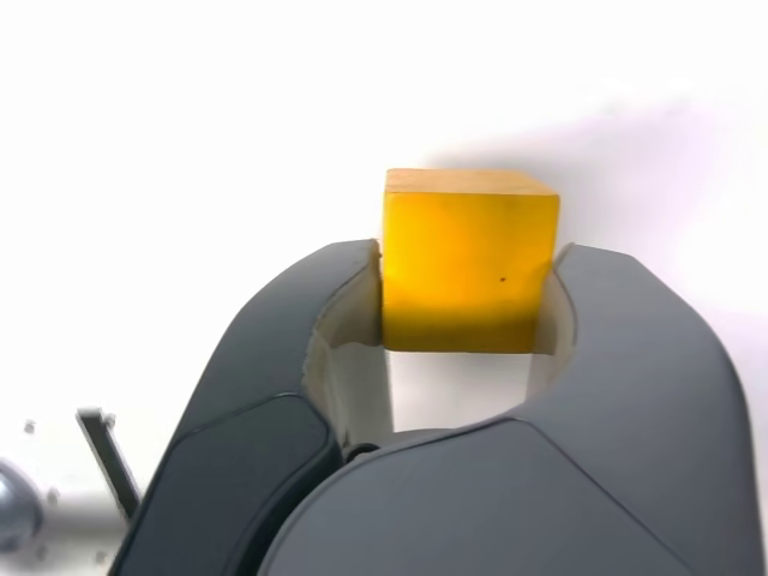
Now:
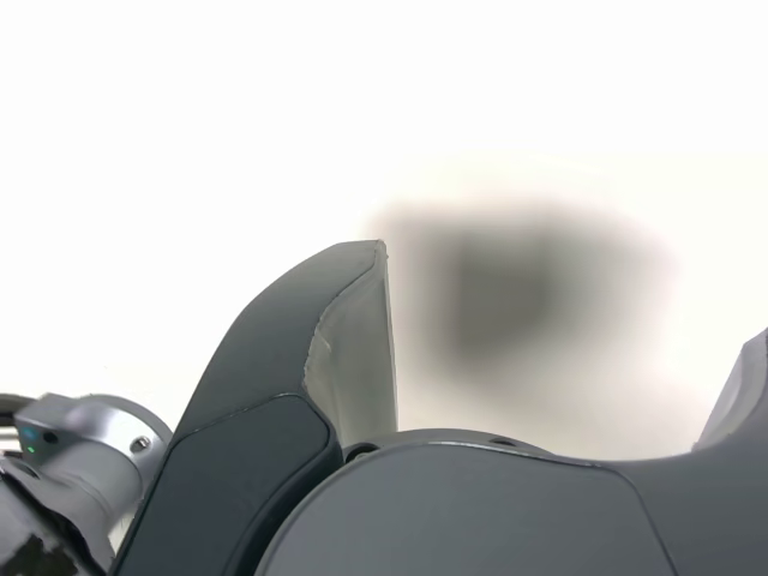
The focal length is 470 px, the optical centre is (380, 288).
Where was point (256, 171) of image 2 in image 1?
out of view
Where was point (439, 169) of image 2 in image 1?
[95, 146]
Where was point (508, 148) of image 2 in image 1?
[139, 106]
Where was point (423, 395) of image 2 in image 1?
[194, 367]
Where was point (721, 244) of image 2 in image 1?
[370, 133]
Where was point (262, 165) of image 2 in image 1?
out of view
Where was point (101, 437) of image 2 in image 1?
out of view
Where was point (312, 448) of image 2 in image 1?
on the gripper
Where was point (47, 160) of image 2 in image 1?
out of view
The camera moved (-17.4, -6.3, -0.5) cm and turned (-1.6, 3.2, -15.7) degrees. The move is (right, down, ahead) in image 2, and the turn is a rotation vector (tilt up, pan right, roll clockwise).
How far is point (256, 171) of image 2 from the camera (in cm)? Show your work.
Match in image 1: out of view, so can't triangulate
Estimated depth: about 26.3 cm
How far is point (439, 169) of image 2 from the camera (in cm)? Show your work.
Match in image 1: (95, 146)
Lens distortion: small
Corrected for the turn = (95, 146) rotated by (1.6, -3.2, 15.7) degrees = (109, 47)
Parallax in x = 109 - 439 = -330 px
Pixels from centre = 109 - 380 = -271 px
Depth = (focal length * move right - pixels from centre * move ahead) / parallax = (470 * (-17.4) - (-271) * (-0.5)) / (-330) = (-8178 - 135.5) / (-330) = -8313.5 / (-330) = 25.2 cm
